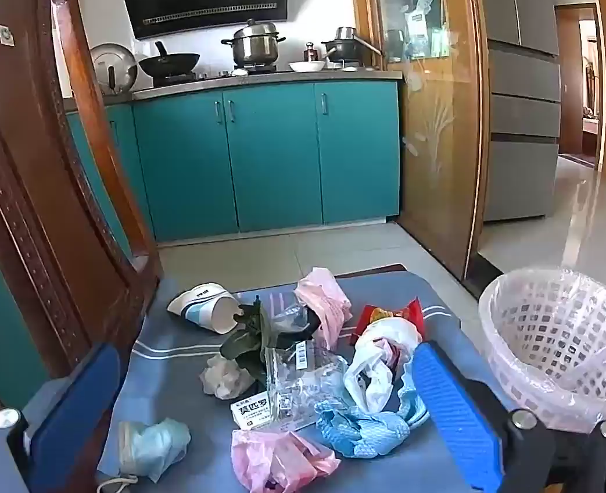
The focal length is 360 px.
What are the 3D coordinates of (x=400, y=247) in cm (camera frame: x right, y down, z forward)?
(45.8, 0.4, 163.1)

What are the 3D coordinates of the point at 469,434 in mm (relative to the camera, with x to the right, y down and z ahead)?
(43, 46, 73)

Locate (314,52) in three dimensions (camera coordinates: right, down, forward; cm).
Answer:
(9.1, -112.5, 185.8)

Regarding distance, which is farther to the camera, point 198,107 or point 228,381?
point 198,107

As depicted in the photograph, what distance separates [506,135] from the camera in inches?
62.61

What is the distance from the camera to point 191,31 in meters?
1.693

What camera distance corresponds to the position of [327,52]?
6.082ft

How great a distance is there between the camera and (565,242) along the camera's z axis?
1.582m

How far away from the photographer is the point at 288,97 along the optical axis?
1.525 metres

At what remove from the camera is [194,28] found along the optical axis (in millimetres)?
1683

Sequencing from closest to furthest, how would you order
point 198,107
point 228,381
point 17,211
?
point 17,211 → point 228,381 → point 198,107

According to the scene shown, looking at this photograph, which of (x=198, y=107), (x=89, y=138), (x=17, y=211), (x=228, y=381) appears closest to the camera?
(x=17, y=211)

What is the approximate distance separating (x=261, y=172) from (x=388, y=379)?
4.741 ft

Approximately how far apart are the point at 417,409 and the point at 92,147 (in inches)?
19.17

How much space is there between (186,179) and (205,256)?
37.1cm

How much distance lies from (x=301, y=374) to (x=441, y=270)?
1.268 metres

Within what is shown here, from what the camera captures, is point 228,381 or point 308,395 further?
point 228,381

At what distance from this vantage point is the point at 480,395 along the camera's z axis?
0.079m

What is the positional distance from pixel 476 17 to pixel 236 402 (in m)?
1.279

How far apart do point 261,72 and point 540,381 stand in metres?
1.709

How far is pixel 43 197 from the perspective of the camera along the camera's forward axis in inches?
9.95

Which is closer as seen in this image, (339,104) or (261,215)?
(339,104)

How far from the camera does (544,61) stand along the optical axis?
4.759ft
